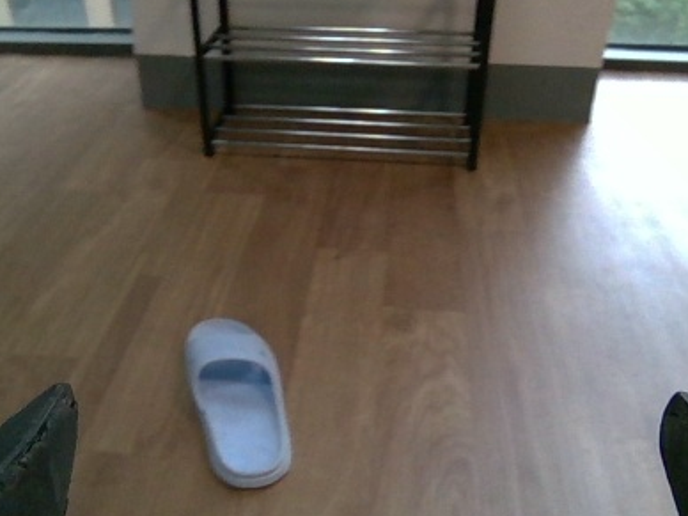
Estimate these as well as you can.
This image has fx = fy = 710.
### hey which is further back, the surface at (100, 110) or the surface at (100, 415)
The surface at (100, 110) is more distant.

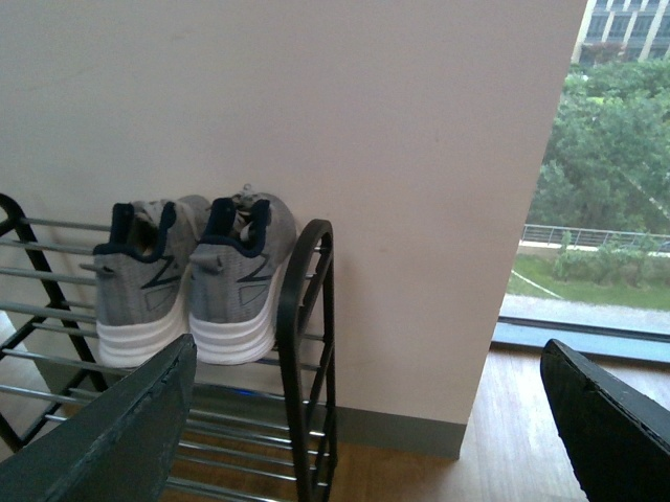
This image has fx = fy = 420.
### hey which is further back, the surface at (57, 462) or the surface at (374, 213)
The surface at (374, 213) is more distant.

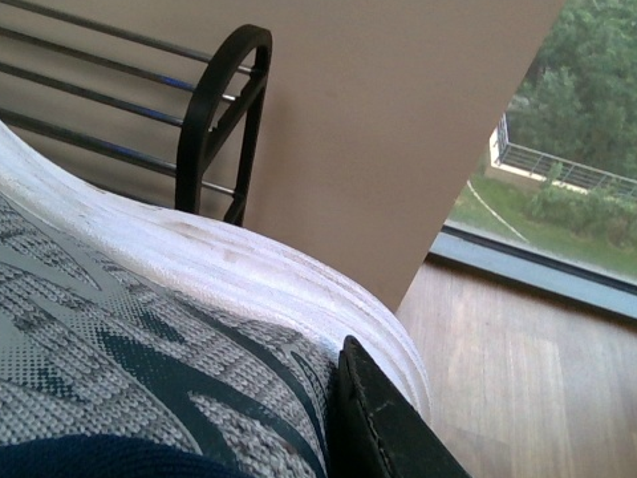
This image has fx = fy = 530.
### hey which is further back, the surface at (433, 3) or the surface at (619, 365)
The surface at (619, 365) is more distant.

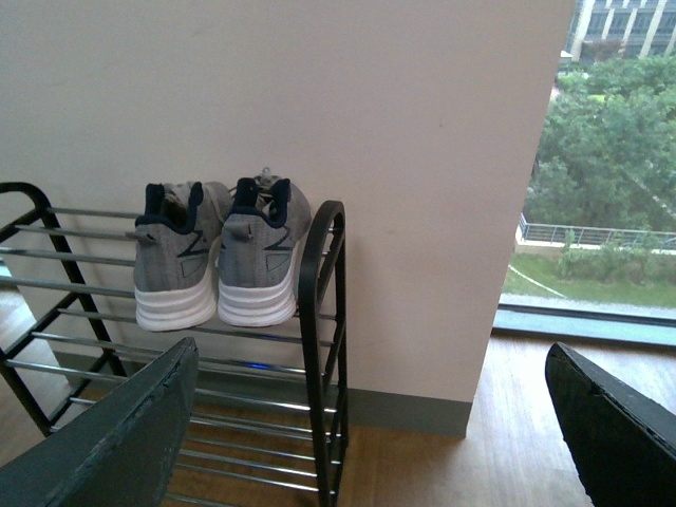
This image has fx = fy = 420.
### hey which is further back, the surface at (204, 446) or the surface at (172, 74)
The surface at (204, 446) is more distant.

